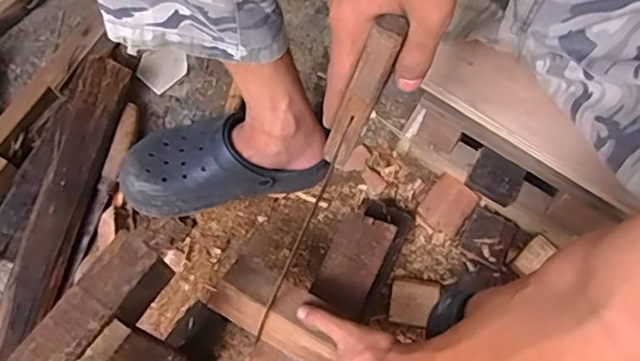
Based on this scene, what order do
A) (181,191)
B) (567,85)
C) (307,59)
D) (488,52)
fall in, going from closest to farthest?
(567,85)
(488,52)
(181,191)
(307,59)

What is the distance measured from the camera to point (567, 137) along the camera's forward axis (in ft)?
1.696

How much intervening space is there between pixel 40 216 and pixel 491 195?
0.576 m

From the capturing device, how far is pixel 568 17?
1.362 ft

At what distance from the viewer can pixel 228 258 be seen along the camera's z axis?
2.432 ft

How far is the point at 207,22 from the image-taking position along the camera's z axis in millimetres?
549

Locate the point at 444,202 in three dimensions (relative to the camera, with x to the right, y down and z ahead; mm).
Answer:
(166, 29, 738)

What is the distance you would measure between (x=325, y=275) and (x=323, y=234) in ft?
0.381

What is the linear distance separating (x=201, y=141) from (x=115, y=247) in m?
0.300

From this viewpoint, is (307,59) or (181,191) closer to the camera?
(181,191)

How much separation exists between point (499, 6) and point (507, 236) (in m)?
0.354

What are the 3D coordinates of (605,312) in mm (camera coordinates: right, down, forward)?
(139, 64, 268)

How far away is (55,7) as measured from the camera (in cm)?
91.5

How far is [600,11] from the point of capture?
40.1cm

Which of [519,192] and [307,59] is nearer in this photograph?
[519,192]

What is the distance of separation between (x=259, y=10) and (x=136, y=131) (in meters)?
0.329

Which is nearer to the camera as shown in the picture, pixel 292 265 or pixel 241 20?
pixel 241 20

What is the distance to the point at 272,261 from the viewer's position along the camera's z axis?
0.739 meters

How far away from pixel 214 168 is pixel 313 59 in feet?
0.866

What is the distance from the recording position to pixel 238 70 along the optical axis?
613 millimetres

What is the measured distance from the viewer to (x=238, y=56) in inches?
22.95

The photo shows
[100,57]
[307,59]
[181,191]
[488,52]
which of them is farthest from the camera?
[307,59]

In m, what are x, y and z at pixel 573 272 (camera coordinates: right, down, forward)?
(0.137, 0.050, 0.298)
